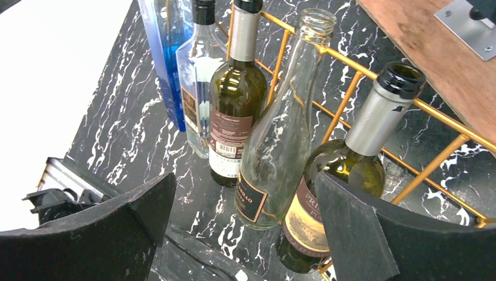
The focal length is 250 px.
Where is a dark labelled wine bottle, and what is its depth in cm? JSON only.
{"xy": [238, 84], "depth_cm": 29.5}
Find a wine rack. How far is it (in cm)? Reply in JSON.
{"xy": [467, 134], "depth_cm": 16.4}
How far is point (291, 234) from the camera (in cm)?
29.2
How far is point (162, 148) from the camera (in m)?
0.568
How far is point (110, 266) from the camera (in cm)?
7.9
